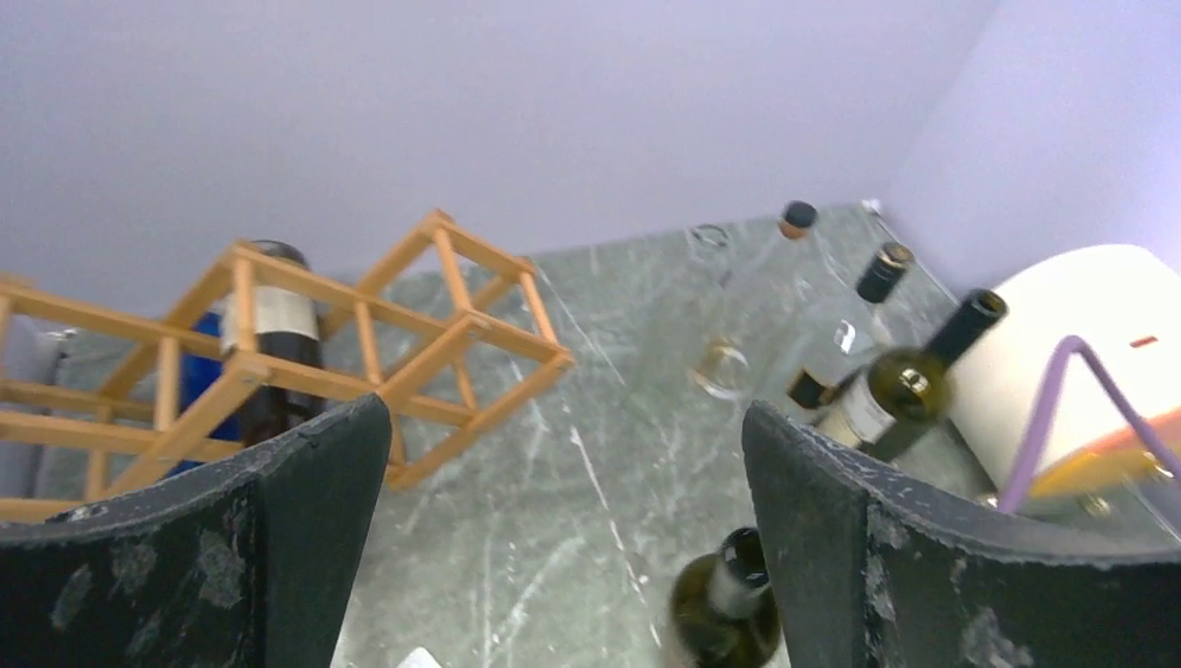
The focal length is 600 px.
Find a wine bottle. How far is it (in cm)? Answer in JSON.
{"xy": [834, 327], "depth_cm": 53.3}
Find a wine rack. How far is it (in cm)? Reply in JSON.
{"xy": [170, 439], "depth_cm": 41.5}
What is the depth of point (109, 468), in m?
0.49
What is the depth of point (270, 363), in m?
0.41
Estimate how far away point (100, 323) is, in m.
0.45
